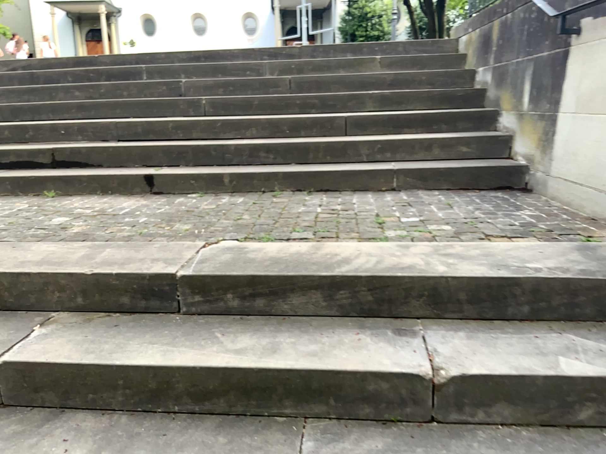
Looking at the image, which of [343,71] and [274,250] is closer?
[274,250]

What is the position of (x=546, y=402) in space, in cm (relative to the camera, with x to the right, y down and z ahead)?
(61, 43, 125)

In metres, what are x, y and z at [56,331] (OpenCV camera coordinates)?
(-0.75, 0.33, 1.59)

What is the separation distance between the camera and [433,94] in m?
3.83

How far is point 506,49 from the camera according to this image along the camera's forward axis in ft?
11.5

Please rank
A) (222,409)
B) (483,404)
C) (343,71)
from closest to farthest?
(483,404) < (222,409) < (343,71)

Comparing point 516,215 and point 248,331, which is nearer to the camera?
point 248,331

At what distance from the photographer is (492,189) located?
9.69 ft

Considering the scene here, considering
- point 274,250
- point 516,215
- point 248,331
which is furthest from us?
point 516,215

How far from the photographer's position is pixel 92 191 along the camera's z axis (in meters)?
3.11

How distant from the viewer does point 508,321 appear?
154cm

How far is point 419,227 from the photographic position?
2137 millimetres

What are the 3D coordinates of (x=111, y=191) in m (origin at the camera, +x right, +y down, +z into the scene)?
(-1.13, -0.22, 3.09)

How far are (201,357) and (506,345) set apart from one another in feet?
2.78

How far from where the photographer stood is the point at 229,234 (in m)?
2.17

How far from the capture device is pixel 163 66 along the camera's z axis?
4.69 m

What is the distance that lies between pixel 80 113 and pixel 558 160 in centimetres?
350

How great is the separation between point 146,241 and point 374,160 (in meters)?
1.63

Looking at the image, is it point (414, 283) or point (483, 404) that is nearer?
point (483, 404)

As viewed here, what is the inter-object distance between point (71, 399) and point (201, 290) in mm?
480

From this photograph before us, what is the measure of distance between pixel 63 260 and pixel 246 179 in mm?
1520

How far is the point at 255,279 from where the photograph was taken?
1627 millimetres

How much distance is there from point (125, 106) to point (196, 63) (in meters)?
0.92
